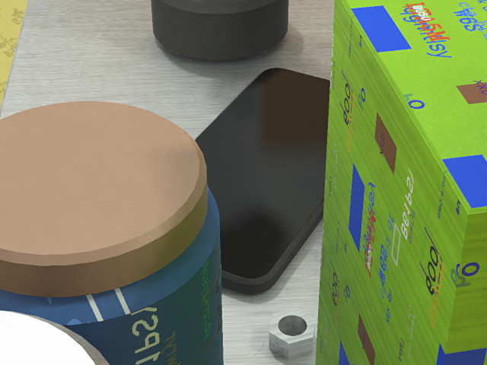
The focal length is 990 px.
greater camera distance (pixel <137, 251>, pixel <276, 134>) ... pixel <276, 134>
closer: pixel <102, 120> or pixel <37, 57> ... pixel <102, 120>
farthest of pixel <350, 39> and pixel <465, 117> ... pixel <350, 39>
